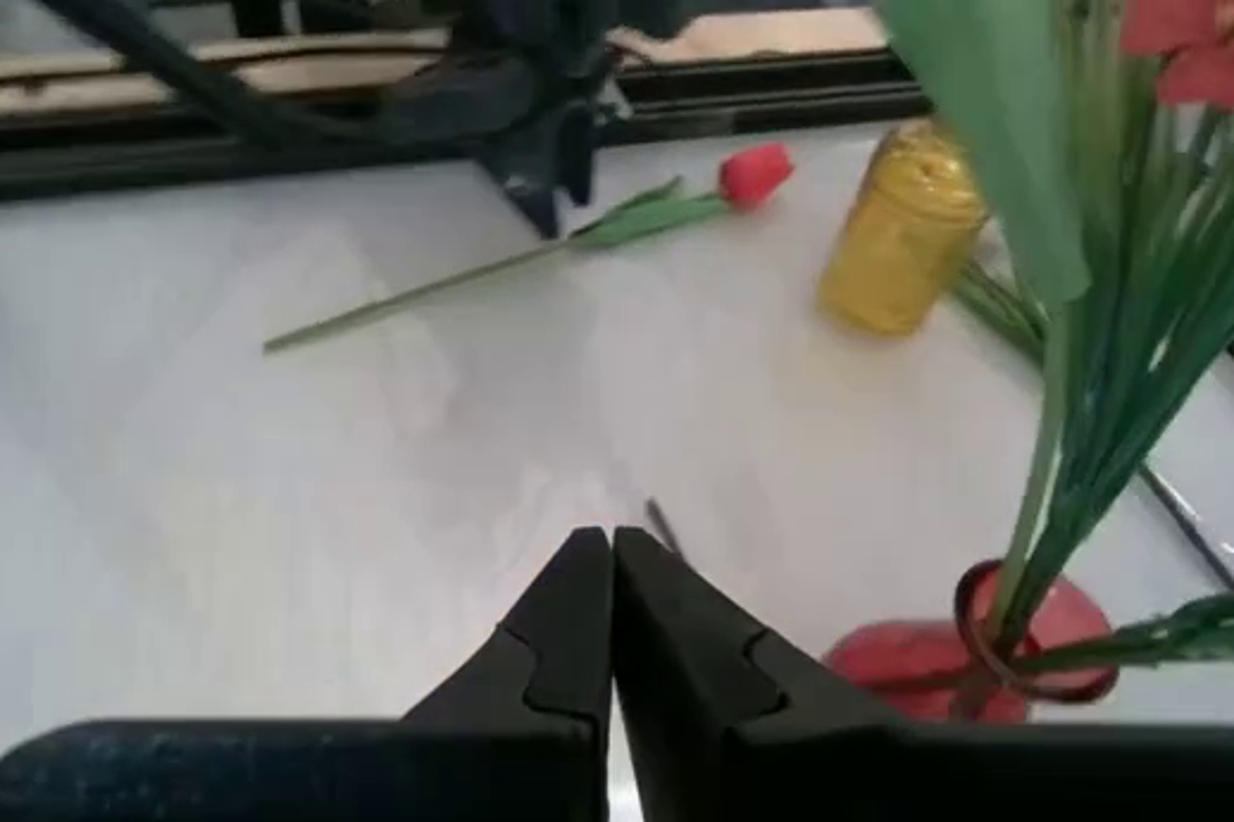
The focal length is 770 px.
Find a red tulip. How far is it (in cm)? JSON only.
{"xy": [758, 167], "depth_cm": 47.3}
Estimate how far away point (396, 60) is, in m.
0.549
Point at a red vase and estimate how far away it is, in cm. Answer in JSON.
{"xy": [901, 656], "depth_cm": 25.8}
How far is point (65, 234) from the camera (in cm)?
43.4
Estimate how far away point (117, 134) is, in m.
0.473
